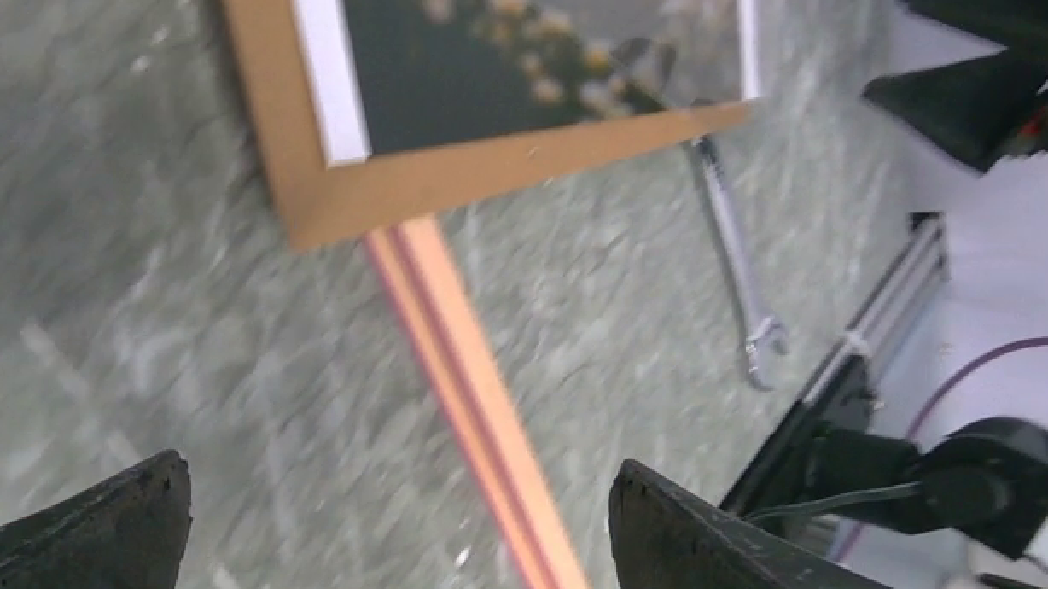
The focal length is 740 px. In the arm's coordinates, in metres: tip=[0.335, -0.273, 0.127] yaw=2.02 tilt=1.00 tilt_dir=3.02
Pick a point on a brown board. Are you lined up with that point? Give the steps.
Brown board: at (342, 200)
Spot straight below the gripper: (180, 407)
Gap right in the image: about 0.042 m
Gap up in the image: about 0.066 m
Image right, in the arm's axes = (cos(yaw), sin(yaw)) = (cos(2.02), sin(2.02)) = (-0.434, 0.901)
Image up, in the arm's axes = (-sin(yaw), cos(yaw)) = (-0.901, -0.434)
Move = gap right * image right + gap up * image up = 0.042 * (-0.434, 0.901) + 0.066 * (-0.901, -0.434) = (-0.078, 0.009) m
Goal = tip + move = (0.335, -0.273) + (-0.078, 0.009) = (0.257, -0.264) m
Length of the move = sqrt((-0.078)^2 + 0.009^2) = 0.079 m
Lined up (within 0.02 m)? 0.079 >= 0.02, so no
